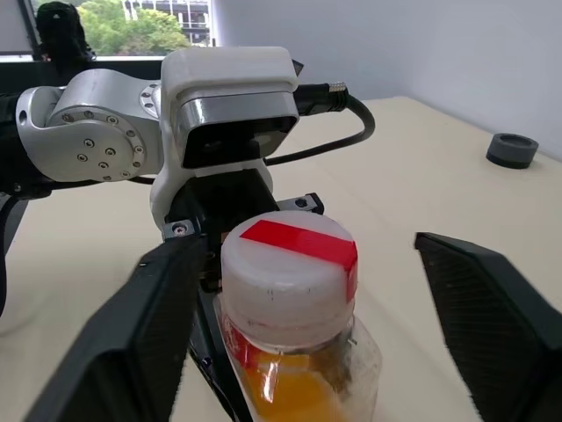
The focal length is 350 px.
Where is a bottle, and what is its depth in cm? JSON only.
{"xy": [305, 360], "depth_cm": 9.7}
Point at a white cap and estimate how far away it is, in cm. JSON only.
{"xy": [290, 274], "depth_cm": 8.9}
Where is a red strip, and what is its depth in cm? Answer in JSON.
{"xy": [322, 246], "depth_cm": 9.7}
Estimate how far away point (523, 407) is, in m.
0.062
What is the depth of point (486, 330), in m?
0.070
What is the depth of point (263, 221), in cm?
10.9
